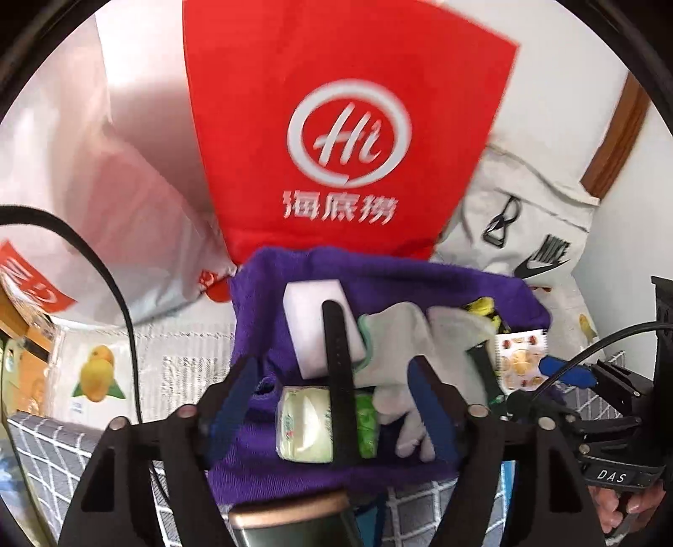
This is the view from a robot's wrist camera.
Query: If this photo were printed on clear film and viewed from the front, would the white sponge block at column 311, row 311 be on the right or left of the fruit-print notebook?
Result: left
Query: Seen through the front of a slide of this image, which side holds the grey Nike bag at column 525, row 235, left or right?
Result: right
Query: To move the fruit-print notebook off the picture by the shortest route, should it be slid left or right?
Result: right
